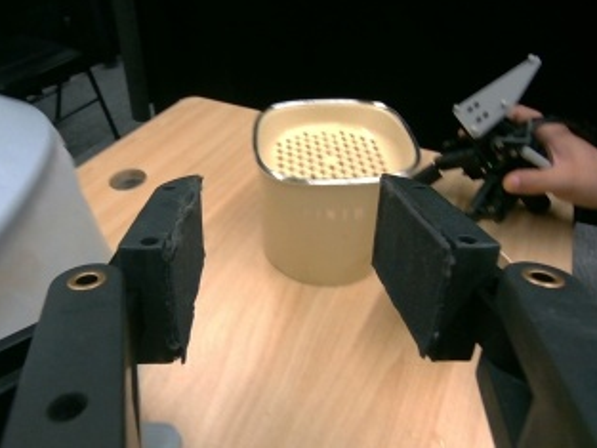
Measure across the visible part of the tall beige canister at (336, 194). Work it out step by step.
True size ≈ 18.9 cm
Endpoints: (336, 100), (336, 285)
Size in the image = 285 − 100 = 185 px
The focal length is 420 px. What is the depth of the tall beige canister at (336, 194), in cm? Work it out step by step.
Distance = focal length × true size ÷ size in the image = 420 × 18.9 ÷ 185 = 42.9 cm
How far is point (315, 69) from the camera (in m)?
1.127
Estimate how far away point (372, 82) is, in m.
1.014
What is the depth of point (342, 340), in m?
0.363
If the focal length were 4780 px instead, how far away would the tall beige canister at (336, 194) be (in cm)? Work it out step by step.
Distance = focal length × true size ÷ size in the image = 4780 × 18.9 ÷ 185 = 488.3 cm
